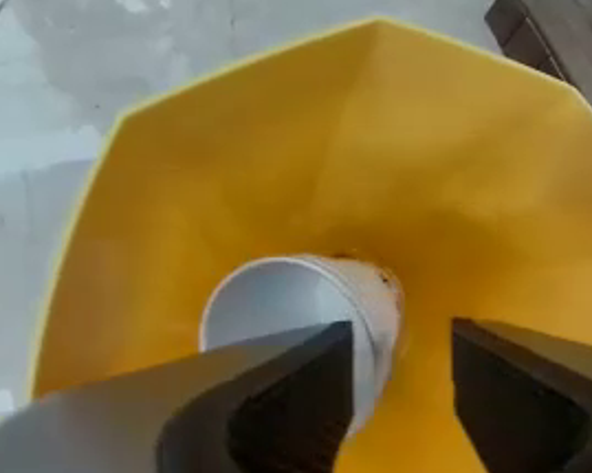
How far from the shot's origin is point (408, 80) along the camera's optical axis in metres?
0.121

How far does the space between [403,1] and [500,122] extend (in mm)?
515

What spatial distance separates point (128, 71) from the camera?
1.386ft

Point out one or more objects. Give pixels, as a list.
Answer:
- cup [284,309]
- bin [414,159]

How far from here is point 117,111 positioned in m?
0.410

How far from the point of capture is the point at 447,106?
126mm

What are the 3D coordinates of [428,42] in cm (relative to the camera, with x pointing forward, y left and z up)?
(10.3, -4.7, 7.2)

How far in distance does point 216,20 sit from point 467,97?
464 millimetres

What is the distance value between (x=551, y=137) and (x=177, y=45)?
1.602 ft

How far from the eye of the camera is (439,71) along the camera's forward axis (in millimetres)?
112

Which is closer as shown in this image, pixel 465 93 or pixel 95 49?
pixel 465 93

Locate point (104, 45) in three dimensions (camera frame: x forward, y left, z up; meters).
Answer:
(0.430, 0.297, 0.258)

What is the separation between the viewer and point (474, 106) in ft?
0.397

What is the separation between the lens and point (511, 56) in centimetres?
43.9

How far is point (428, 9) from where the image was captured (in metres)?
0.471

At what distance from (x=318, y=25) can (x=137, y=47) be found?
0.888 feet
